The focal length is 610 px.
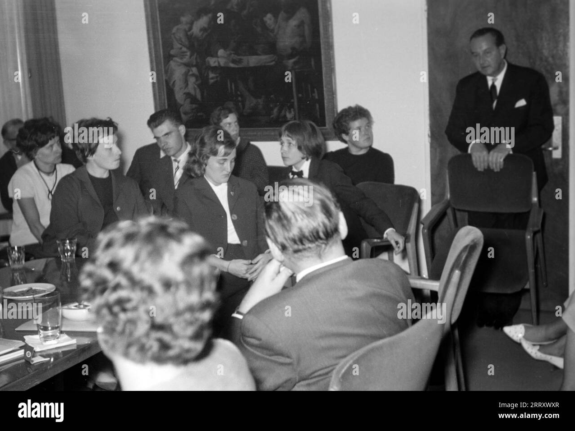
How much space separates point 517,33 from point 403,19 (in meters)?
0.72

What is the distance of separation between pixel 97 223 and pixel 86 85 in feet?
7.45

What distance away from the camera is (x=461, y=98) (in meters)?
3.86

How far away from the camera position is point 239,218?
2.96 m

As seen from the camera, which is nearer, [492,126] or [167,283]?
[167,283]

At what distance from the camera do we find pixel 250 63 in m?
4.43

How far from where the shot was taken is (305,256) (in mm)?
1592

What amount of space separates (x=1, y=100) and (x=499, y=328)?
13.0 ft

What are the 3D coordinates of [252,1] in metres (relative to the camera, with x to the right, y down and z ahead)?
(-0.25, -1.52, 4.32)

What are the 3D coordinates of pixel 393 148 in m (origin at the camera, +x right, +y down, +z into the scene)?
(0.71, -0.45, 4.11)

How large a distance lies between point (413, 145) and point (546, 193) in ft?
2.92

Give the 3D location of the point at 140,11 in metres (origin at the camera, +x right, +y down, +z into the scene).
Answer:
(-1.14, -1.59, 4.74)

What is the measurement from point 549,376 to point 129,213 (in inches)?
89.4

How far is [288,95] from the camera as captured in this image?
4.36 meters

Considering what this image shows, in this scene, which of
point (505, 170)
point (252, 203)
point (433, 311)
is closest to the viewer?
point (433, 311)

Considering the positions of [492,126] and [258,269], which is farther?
[492,126]

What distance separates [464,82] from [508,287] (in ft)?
4.54

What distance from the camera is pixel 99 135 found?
3164 millimetres

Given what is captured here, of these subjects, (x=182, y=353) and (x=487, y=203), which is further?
(x=487, y=203)

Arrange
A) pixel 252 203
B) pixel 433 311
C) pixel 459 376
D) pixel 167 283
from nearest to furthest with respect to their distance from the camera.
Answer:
pixel 167 283 → pixel 433 311 → pixel 459 376 → pixel 252 203

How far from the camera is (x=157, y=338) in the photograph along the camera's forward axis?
110 cm

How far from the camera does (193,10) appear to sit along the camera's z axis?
4.56 meters

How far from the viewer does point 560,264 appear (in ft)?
12.3
